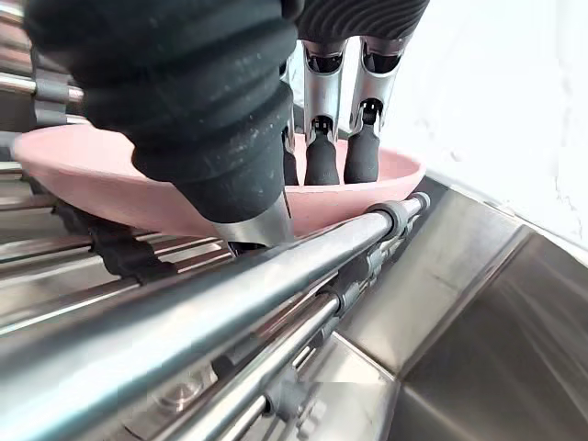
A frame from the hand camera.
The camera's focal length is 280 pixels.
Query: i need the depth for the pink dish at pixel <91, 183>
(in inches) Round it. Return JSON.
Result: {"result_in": 3}
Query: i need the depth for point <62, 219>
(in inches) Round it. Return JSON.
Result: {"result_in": 5}
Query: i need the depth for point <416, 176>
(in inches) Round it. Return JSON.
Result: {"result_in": 4}
